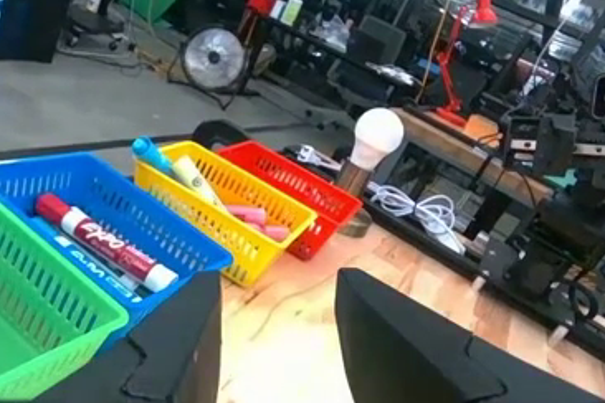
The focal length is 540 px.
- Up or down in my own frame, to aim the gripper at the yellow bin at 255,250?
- Move down.
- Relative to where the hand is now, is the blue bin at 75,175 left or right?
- Easy: left.
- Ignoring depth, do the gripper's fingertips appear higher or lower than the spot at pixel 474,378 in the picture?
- In the picture, the gripper's fingertips appear higher than the spot at pixel 474,378.
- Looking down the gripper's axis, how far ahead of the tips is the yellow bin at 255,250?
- The yellow bin at 255,250: 296 millimetres.
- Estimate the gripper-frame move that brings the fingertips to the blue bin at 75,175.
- It's 134 millimetres left, 65 millimetres down and 297 millimetres forward.
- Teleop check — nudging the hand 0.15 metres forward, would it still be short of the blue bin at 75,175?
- yes
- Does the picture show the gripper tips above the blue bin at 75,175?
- No.
